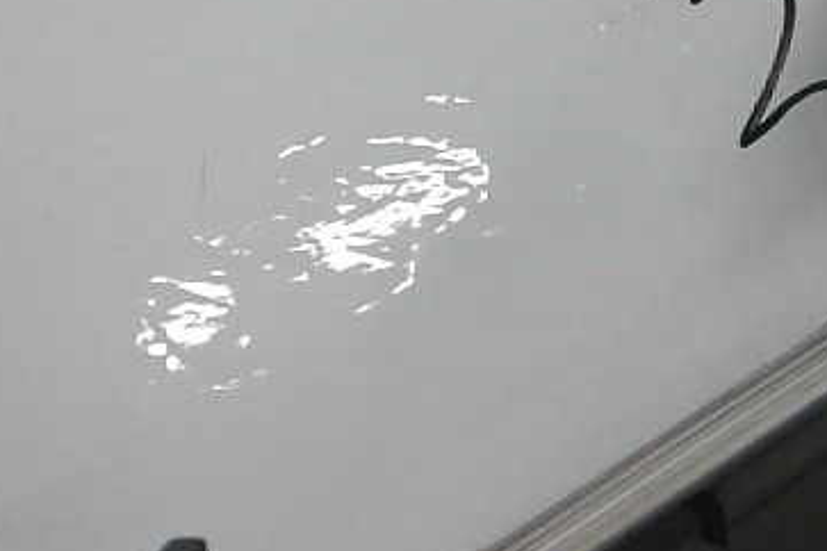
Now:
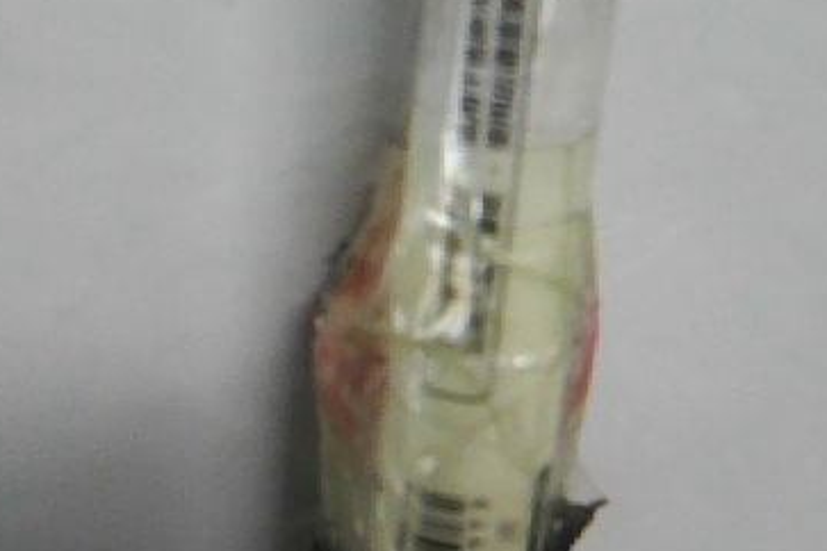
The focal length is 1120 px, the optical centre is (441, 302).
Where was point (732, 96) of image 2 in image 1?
[350, 174]
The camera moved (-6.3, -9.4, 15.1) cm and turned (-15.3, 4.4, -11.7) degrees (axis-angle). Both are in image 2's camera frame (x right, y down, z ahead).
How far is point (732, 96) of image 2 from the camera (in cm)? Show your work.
In image 1: (350, 174)
Lens distortion: small
Corrected for the turn = (350, 174) rotated by (15.3, -4.4, 11.7) degrees = (316, -174)
Parallax in x = 316 - 732 = -416 px
Pixels from centre = 316 - 441 = -125 px
Depth = (focal length * move right - pixels from centre * move ahead) / parallax = (1120 * (-6.3) - (-125) * 15.1) / (-416) = (-7056 - (-1887.5)) / (-416) = -5168.5 / (-416) = 12.4 cm
